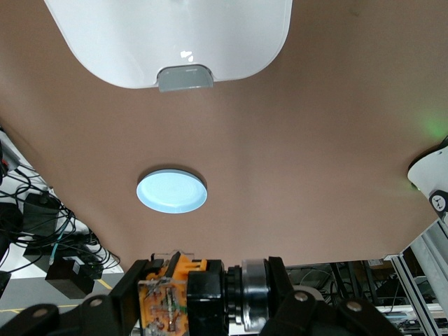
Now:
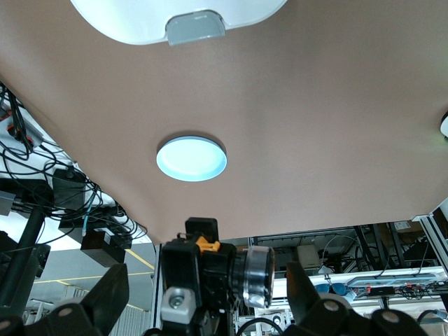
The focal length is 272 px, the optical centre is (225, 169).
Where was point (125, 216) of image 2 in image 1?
[98, 245]
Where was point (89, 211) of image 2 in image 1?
[60, 238]
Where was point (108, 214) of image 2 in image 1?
[79, 242]
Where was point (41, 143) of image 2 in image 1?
[17, 167]
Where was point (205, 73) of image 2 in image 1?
[191, 112]
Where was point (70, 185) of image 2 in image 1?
[42, 210]
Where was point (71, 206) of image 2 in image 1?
[41, 232]
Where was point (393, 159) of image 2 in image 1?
[366, 200]
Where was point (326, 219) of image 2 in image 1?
[302, 255]
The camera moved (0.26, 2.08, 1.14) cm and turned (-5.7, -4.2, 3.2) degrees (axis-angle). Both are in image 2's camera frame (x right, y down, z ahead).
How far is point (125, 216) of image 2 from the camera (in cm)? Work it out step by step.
Same point in image 1: (98, 245)
Lens distortion: small
Without the rotation = (98, 245) rotated by (5.7, 4.2, -3.2) degrees = (128, 221)
Parallax in y = 221 - 216 = 5 px, too small to triangulate
Depth by eye ~ 101.5 cm
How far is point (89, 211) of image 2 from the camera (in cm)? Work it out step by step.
Same point in image 1: (60, 238)
Lens distortion: small
Without the rotation = (60, 238) rotated by (5.7, 4.2, -3.2) degrees = (92, 216)
Parallax in y = 216 - 211 = 5 px, too small to triangulate
Depth by eye ~ 91.3 cm
